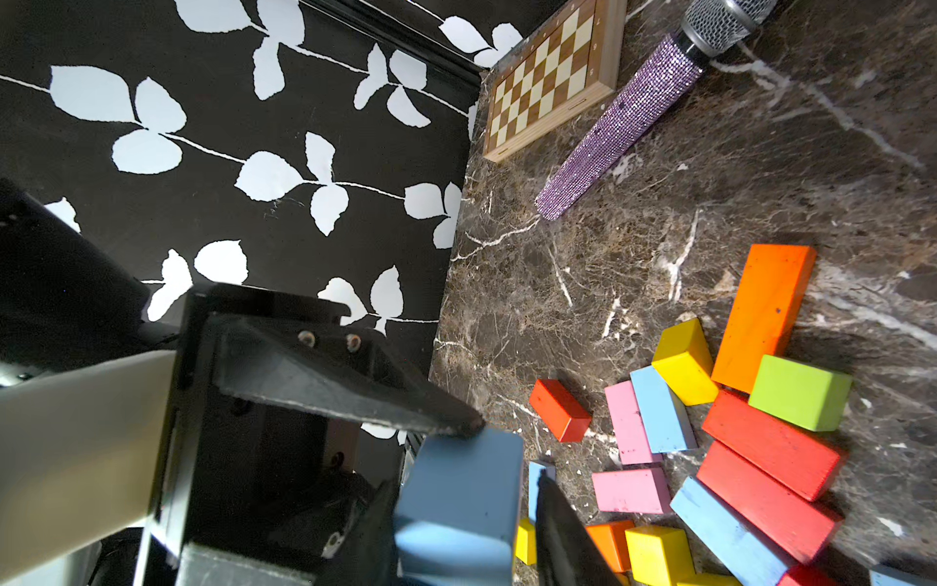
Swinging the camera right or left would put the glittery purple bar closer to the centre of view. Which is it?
right

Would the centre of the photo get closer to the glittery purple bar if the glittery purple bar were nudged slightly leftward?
yes

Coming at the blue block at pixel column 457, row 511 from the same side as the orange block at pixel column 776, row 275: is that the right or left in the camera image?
right

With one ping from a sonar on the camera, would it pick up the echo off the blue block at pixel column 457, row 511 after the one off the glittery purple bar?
no

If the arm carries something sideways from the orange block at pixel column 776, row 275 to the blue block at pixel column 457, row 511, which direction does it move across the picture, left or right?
left

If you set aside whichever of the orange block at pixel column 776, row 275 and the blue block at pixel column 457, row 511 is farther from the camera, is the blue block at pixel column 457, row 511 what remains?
yes

